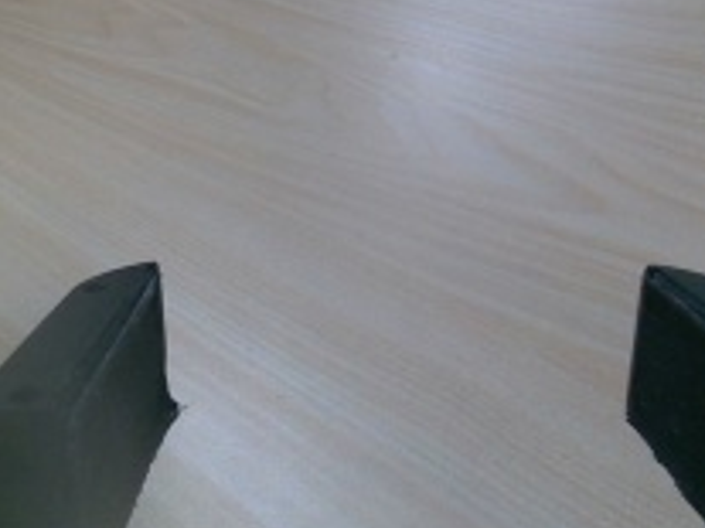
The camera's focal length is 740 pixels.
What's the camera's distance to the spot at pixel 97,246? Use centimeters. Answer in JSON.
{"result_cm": 24}
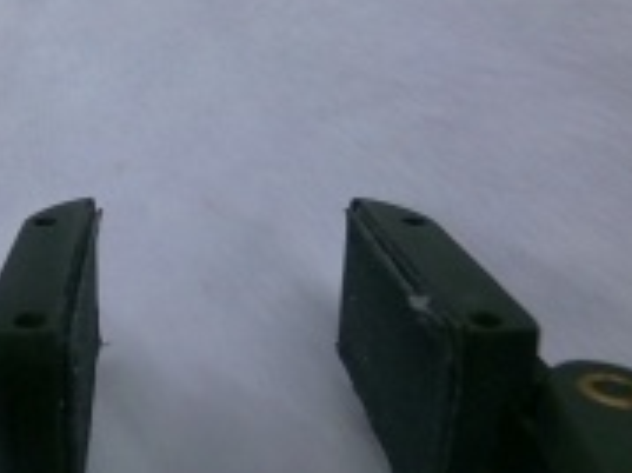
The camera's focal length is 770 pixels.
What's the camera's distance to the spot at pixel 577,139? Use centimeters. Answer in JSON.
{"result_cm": 16}
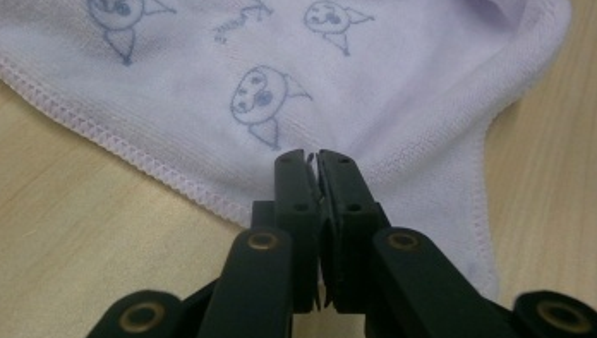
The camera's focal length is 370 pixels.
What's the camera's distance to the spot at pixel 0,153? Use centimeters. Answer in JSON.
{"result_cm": 10}
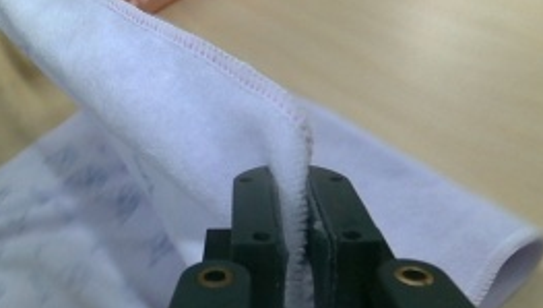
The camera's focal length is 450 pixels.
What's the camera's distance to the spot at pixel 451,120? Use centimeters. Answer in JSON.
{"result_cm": 30}
